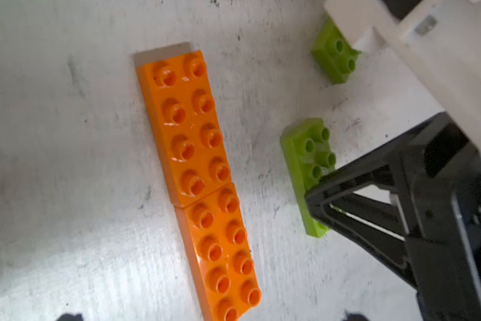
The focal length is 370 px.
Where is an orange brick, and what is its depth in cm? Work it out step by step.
Position in the image: (210, 220)
Edges: (205, 197), (237, 320)
Apparent span = sqrt((237 - 205)**2 + (320 - 197)**2) = 127 px
True span ~ 6.0 cm
Depth = focal length * true span / apparent span = 370 * 6.0 / 127 = 17.5 cm
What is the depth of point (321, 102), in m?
0.242
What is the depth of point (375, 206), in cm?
20.4
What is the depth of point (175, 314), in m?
0.177
